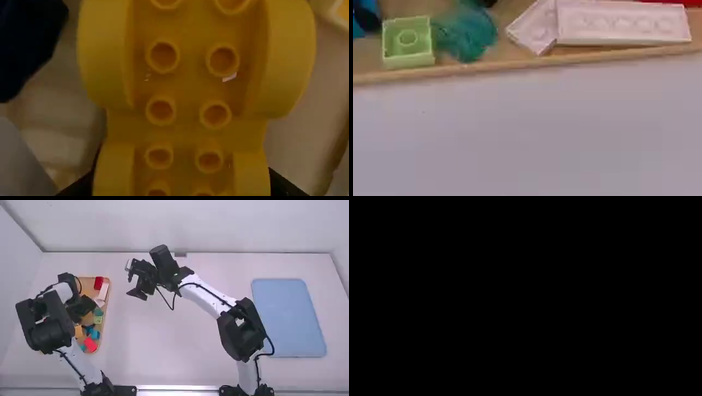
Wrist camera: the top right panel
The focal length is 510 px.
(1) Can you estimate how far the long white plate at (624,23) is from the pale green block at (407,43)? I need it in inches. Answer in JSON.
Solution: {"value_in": 5.9}
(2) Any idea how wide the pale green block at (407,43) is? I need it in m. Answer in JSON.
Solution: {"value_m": 0.033}
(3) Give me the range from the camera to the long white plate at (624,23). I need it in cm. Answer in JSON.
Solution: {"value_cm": 36.0}
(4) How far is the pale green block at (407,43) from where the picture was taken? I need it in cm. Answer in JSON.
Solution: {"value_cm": 33.9}
